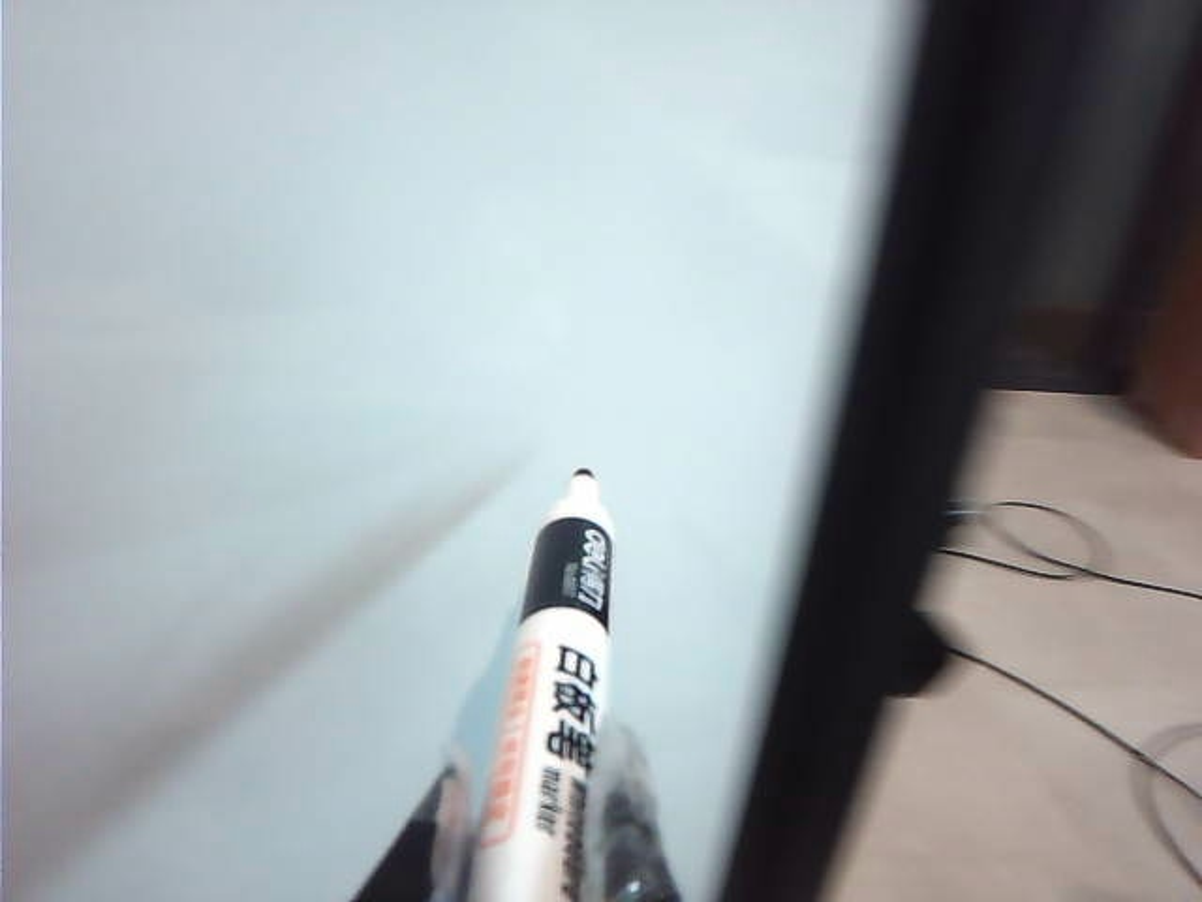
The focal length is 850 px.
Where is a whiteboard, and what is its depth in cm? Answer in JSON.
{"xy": [378, 282], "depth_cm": 18.6}
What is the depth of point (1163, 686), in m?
1.56
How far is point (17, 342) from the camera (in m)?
0.18
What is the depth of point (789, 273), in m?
0.20
